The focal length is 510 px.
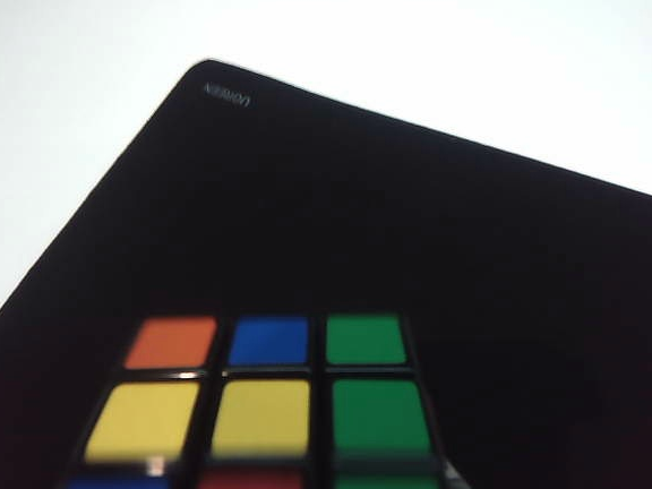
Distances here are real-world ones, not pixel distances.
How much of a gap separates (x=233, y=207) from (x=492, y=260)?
138 millimetres

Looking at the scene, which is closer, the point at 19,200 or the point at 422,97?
the point at 422,97

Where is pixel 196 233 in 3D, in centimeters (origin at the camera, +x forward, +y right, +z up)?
(28.2, -7.1, 0.6)

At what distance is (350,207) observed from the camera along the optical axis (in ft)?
0.873

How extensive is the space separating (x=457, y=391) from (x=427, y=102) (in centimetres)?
15.8

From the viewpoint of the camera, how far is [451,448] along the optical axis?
0.678 ft

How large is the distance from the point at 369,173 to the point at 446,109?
5.7 centimetres

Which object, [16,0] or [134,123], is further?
[16,0]

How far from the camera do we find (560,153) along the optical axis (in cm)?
25.6

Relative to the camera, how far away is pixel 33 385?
26.4cm

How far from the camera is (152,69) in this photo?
0.354m

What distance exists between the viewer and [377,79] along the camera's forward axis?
0.304 metres

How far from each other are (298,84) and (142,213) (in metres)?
0.122

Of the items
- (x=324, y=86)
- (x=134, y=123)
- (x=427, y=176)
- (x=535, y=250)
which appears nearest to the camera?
(x=535, y=250)

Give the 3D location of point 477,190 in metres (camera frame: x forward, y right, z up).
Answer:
(0.254, 0.074, 0.026)

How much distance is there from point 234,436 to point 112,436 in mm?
20

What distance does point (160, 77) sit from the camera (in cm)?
34.9

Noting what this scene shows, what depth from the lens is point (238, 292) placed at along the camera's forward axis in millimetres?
260

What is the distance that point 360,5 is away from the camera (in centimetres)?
33.4

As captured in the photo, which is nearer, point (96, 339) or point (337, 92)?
point (96, 339)

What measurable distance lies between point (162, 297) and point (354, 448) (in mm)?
206

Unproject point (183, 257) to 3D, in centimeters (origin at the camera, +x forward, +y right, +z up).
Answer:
(27.7, -7.7, -0.7)

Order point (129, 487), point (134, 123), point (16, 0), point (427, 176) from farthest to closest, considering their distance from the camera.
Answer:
point (16, 0), point (134, 123), point (427, 176), point (129, 487)
